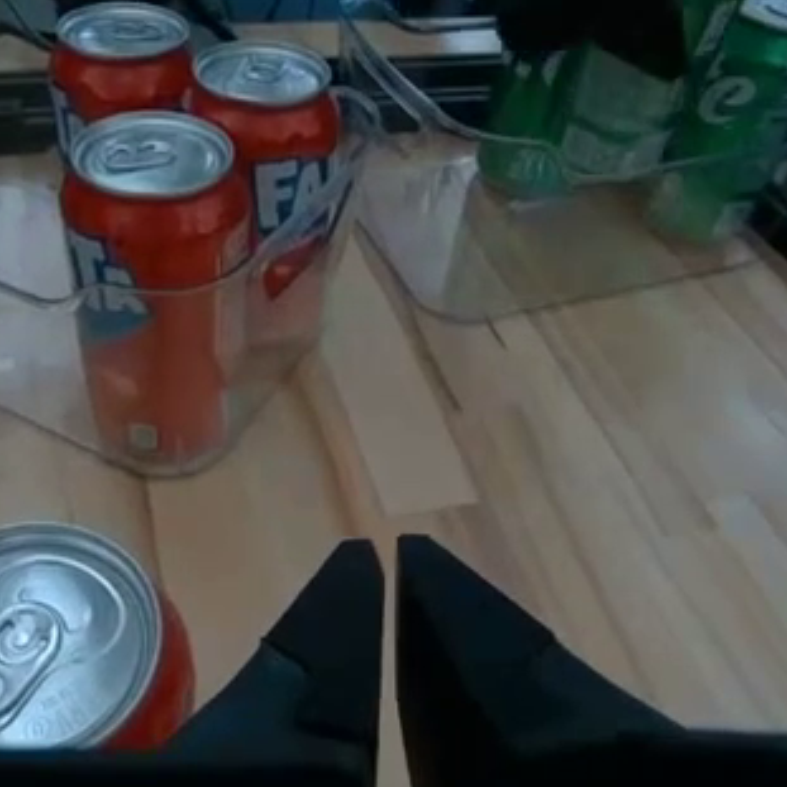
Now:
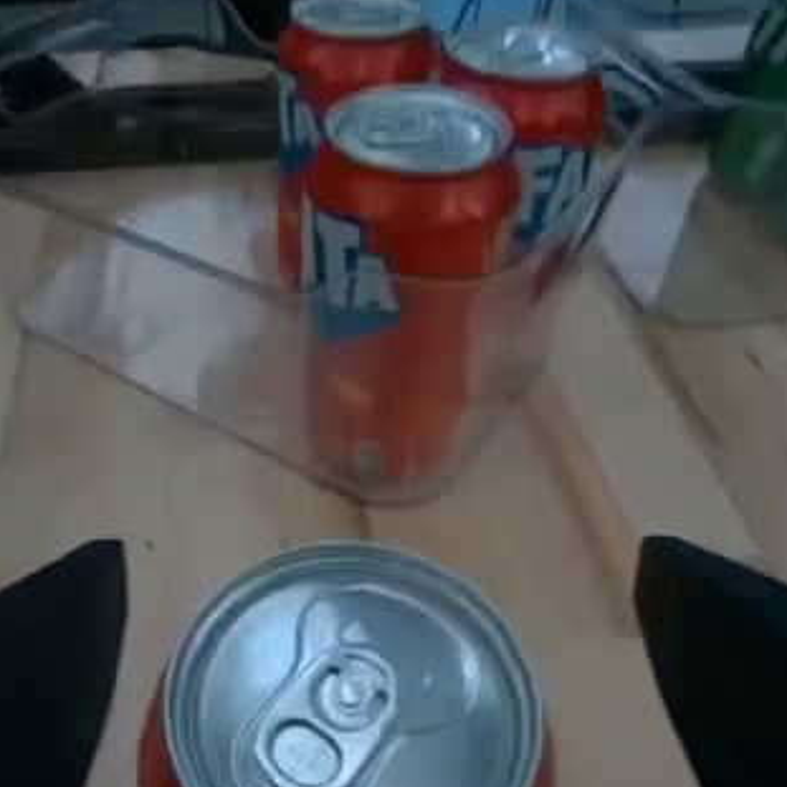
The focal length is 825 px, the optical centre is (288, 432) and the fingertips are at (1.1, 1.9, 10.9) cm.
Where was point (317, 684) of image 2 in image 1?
out of view
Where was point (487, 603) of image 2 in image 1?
[136, 564]
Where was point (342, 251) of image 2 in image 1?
[92, 264]
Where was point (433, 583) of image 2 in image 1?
[99, 550]
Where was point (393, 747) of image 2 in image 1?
[50, 673]
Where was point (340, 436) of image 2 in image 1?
[117, 421]
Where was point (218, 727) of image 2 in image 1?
out of view
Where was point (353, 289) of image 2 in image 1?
[103, 297]
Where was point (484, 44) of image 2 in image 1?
[229, 68]
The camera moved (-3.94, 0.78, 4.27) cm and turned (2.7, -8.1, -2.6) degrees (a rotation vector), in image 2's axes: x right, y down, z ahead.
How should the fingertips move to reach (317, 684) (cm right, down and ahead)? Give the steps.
In image 1: out of view, so can't triangulate
Estimated depth ≈ 11.9 cm
Right of the camera = (x - centre x) * depth / focal length = (317 - 288) * 11.9 / 825 = 0.4 cm
Down from the camera = (y - centre y) * depth / focal length = (684 - 432) * 11.9 / 825 = 3.6 cm
Offset = (right, down, depth) - fingertips = (0.4, 3.6, 11.9) - (1.1, 1.9, 10.9) = (-0.7, 1.7, 1.0) cm
Would the fingertips close on that exact spot? no
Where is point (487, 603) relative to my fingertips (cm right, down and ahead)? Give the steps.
In image 1: (136, 564)
Lens distortion: small
Without the rotation = (136, 564) rotated by (-2.7, 8.1, 2.6) degrees = (247, 597)
Shift in x = 247 - 487 = -240 px
Pixels from centre = 247 - 288 = -41 px
Depth = (focal length * move right - pixels from centre * move ahead) / shift = (825 * (-3.94) - (-41) * 4.27) / (-240) = (-3250.5 - (-175.07)) / (-240) = -3075.43 / (-240) = 12.8 cm
Right of the camera = (x - centre x) * depth / focal length = (487 - 288) * 12.8 / 825 = 3.1 cm
Down from the camera = (y - centre y) * depth / focal length = (603 - 432) * 12.8 / 825 = 2.7 cm
Offset = (right, down, depth) - fingertips = (3.1, 2.7, 12.8) - (1.1, 1.9, 10.9) = (2.0, 0.8, 1.9) cm
Would the fingertips close on that exact spot? maybe
